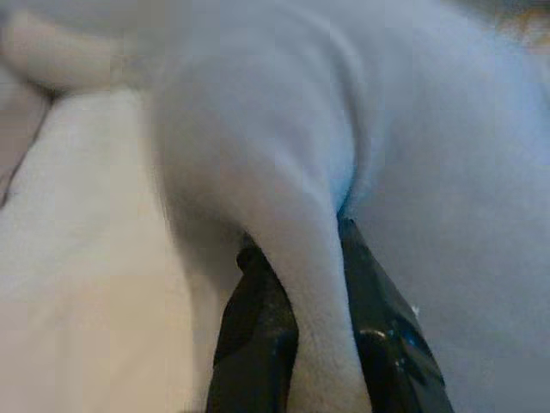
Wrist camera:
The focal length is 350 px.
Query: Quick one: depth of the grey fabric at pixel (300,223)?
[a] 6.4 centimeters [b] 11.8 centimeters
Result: a
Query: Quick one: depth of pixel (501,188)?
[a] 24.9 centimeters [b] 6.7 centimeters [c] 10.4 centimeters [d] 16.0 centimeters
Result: c
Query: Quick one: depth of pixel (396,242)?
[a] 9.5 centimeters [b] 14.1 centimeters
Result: a
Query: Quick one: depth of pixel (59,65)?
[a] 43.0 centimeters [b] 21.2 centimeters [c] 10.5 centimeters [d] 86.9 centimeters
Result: d
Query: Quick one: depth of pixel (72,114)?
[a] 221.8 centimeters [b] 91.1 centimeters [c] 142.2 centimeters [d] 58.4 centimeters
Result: b
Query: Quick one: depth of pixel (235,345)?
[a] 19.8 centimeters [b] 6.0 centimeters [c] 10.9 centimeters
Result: b
